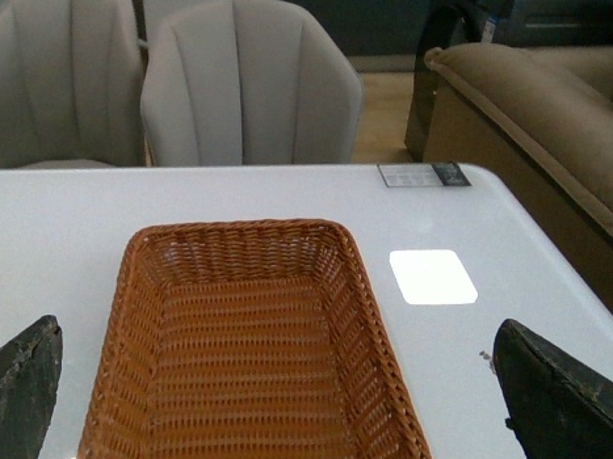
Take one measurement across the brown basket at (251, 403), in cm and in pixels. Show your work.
True size ≈ 23.9 cm
Opposite edges: (99, 372), (399, 372)
Size in the image = 399 - 99 = 300 px
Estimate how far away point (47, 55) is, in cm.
136.0
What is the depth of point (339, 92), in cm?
109.9
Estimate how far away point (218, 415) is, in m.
0.451
